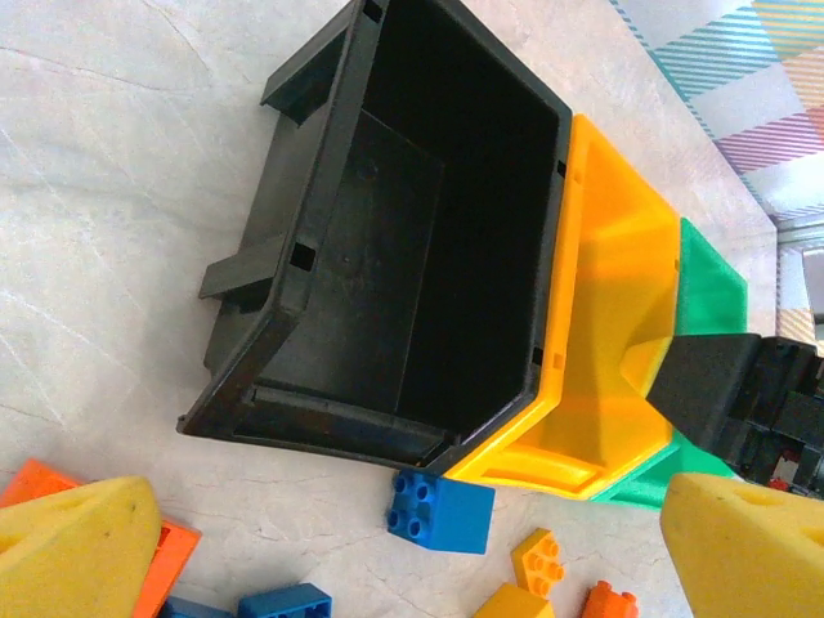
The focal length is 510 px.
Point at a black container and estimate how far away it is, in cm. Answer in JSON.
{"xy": [384, 286], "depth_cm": 25.7}
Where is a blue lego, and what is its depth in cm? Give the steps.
Location: (439, 514)
Edges: (392, 504), (490, 522)
Apparent size = √((490 − 392)² + (522 − 504)²) = 100 px
Physical size ≈ 4.9 cm
Distance = focal length × physical size / apparent size = 510 × 4.9 / 100 = 25.0 cm
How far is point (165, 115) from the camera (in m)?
0.198
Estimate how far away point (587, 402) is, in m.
0.312
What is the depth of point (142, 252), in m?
0.188
